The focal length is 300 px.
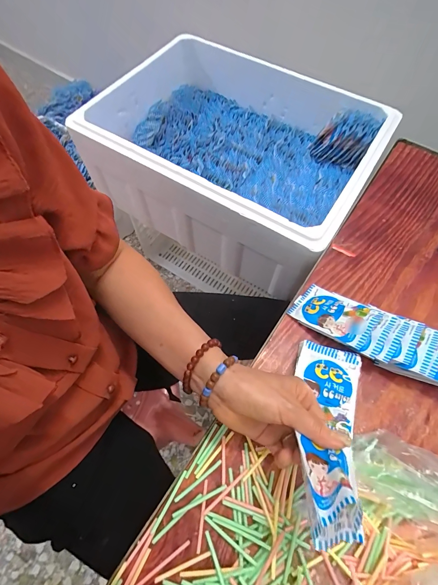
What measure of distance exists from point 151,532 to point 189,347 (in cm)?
18.9

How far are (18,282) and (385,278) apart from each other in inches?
18.24

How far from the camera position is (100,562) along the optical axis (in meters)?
0.399

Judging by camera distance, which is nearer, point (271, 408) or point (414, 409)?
point (271, 408)

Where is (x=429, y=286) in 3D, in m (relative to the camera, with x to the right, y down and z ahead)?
(0.312, -0.009, 0.438)

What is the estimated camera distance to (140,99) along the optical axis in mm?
727

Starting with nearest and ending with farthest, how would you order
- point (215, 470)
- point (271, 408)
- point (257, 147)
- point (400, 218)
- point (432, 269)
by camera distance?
point (271, 408)
point (215, 470)
point (432, 269)
point (400, 218)
point (257, 147)

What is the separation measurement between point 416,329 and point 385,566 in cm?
24.7

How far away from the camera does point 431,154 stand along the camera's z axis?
0.572m

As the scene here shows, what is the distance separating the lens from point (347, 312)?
38.6cm

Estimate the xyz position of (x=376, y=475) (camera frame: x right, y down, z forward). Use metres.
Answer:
(0.158, 0.184, 0.296)

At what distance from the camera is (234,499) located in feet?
1.022

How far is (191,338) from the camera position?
1.004 ft

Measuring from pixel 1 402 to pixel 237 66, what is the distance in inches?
33.45

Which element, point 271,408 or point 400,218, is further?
point 400,218

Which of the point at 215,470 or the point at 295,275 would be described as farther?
the point at 295,275

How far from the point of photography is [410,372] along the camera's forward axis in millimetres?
363

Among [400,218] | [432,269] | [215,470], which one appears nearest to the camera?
[215,470]

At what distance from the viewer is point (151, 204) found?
634mm

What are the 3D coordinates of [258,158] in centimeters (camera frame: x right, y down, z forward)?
(9.8, -33.0, 72.6)

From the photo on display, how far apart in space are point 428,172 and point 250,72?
47.5cm

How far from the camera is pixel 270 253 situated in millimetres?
542

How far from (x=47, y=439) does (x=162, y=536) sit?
16.6 cm
